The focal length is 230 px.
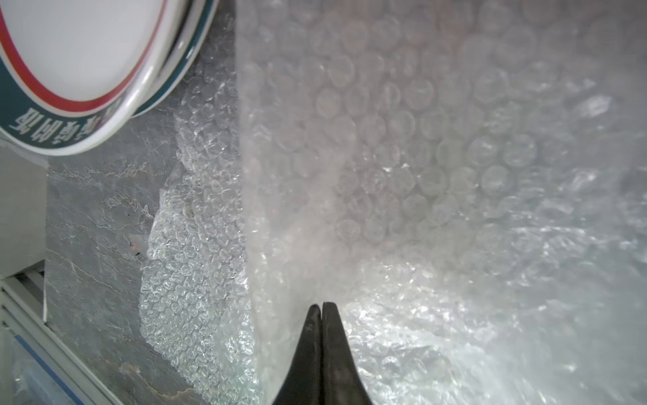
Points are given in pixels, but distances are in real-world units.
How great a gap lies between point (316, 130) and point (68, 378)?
1.342 ft

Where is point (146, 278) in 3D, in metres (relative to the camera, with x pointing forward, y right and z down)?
(0.186, -0.144, 0.063)

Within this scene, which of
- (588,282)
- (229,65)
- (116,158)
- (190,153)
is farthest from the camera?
(116,158)

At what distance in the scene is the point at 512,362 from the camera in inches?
4.07

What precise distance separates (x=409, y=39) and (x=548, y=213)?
0.285ft

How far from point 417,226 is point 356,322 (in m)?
0.064

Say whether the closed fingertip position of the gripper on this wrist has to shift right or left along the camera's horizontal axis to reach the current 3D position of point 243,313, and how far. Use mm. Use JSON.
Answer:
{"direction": "left", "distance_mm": 55}

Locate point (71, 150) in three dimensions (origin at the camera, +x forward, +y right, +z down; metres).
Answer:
(0.112, -0.125, -0.022)

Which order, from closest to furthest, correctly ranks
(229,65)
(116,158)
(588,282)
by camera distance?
(588,282), (229,65), (116,158)

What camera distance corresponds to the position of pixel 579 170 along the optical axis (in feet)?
0.277

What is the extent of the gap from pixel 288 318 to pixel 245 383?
2.89 inches

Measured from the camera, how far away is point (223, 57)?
126mm

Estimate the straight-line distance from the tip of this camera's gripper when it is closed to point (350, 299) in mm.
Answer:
38

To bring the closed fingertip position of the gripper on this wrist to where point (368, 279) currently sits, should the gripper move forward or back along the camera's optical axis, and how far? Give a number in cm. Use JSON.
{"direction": "forward", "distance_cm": 2.8}

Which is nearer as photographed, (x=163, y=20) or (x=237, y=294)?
(x=163, y=20)

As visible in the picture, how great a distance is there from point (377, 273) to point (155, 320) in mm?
195

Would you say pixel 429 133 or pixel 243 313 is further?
pixel 243 313

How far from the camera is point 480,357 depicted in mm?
108

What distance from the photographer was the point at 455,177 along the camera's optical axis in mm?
98

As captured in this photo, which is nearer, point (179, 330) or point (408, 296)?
point (408, 296)

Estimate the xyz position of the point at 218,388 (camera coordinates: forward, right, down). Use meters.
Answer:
(0.180, -0.083, 0.143)

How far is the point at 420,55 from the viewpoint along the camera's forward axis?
0.095m

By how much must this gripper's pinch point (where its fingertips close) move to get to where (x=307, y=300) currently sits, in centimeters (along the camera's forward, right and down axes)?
(4.3, -0.9, 0.9)

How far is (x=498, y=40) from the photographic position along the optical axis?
8.6 cm

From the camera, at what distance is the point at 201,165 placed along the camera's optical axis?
14.5 cm

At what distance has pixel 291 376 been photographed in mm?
61

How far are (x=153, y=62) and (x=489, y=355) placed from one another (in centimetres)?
19.7
